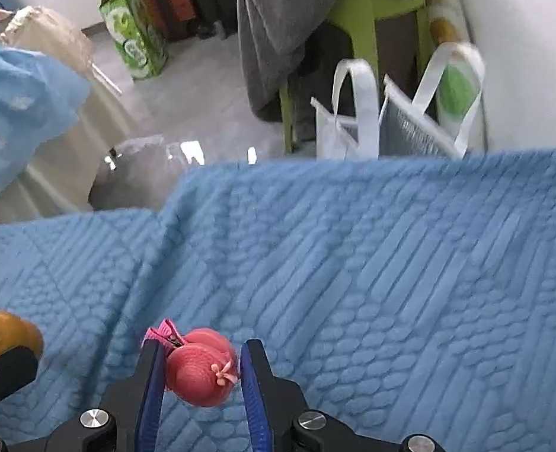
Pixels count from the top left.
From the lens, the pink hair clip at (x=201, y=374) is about 107 mm away.
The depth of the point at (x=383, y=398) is 169 mm.
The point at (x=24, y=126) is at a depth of 493 mm.
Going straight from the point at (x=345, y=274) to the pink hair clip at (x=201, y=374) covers 125 mm.
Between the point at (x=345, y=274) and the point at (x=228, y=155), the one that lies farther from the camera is the point at (x=228, y=155).
